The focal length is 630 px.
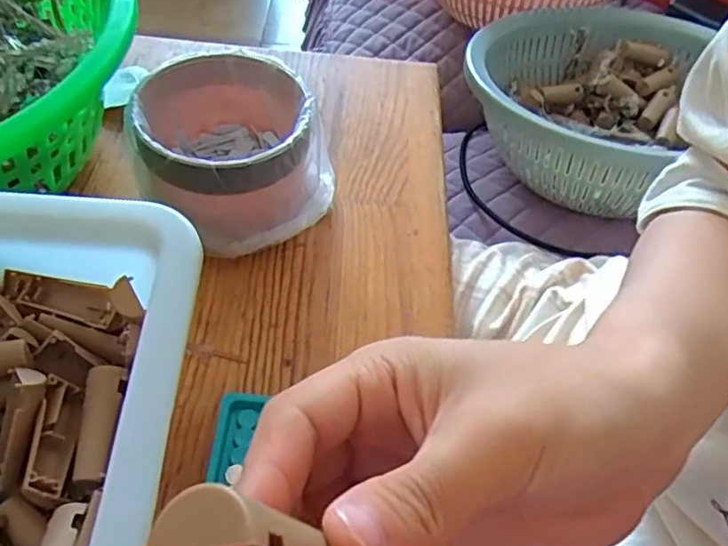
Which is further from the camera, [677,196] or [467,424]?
[677,196]

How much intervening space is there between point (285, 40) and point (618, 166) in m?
1.264

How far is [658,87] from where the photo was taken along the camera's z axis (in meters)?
0.645

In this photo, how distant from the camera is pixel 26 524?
25.2 cm

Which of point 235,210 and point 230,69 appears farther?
point 230,69

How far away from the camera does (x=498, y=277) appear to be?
0.468 meters

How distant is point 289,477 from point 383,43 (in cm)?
70.9

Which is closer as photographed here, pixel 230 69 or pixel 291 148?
pixel 291 148

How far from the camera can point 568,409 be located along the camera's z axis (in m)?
0.147

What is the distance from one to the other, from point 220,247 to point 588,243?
34.7cm

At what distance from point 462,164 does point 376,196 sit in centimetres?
21.2

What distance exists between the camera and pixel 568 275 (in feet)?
1.530

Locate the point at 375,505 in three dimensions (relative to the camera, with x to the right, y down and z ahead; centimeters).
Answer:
(0.2, 4.8, 13.0)

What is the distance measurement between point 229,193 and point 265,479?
0.279m

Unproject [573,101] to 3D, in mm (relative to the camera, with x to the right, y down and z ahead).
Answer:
(212, -173, 657)

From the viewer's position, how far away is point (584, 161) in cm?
51.2

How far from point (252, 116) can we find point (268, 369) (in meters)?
0.198

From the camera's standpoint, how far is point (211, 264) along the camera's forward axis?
0.425 meters

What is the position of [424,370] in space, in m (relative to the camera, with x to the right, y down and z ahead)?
(0.015, 0.025, 0.161)

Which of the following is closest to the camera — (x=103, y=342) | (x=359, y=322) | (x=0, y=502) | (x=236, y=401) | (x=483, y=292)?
(x=0, y=502)

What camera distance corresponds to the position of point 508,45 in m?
0.643

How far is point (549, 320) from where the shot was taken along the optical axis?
42.2 cm

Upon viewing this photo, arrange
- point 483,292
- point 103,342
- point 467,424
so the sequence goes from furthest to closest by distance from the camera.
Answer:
point 483,292, point 103,342, point 467,424
